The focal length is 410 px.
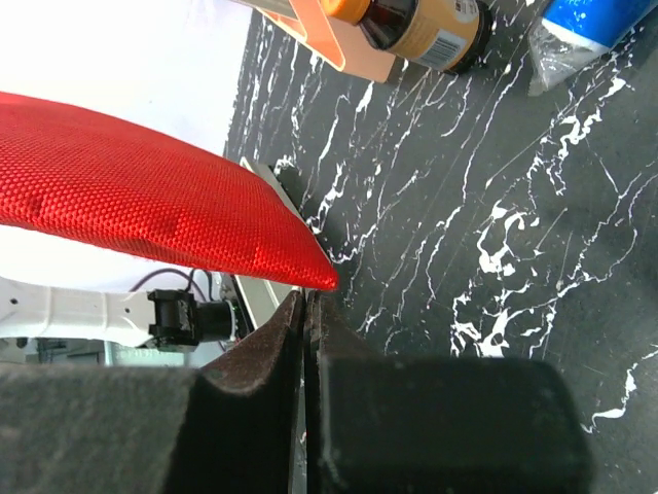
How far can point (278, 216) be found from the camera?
131 mm

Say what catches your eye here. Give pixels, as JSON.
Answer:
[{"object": "amber glass bottle", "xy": [411, 26]}]

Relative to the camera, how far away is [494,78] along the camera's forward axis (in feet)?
0.79

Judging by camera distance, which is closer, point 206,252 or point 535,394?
point 535,394

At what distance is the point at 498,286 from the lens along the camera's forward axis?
236mm

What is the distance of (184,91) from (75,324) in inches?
16.54

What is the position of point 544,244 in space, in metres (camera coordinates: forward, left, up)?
(0.212, -0.113, 0.003)

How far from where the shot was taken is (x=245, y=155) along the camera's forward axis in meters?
0.64

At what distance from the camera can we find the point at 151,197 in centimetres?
10.6

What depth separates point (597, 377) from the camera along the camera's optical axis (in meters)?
0.19

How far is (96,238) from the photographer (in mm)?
100

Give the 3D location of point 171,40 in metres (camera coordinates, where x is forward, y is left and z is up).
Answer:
(0.626, 0.248, 0.328)

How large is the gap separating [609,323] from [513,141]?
10.8 cm

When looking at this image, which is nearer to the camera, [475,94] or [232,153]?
[475,94]

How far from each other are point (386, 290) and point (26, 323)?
0.38 meters

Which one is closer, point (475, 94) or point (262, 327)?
point (262, 327)

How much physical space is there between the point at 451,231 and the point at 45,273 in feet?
2.66

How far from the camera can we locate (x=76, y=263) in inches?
31.12
